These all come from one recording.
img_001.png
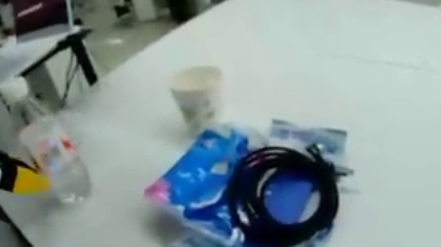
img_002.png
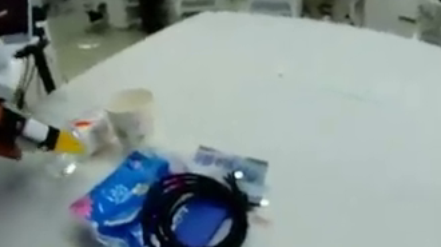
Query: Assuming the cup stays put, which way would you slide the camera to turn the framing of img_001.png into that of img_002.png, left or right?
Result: Right.
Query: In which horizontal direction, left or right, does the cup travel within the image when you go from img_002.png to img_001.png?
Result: Right.
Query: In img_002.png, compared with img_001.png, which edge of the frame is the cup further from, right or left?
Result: Right.
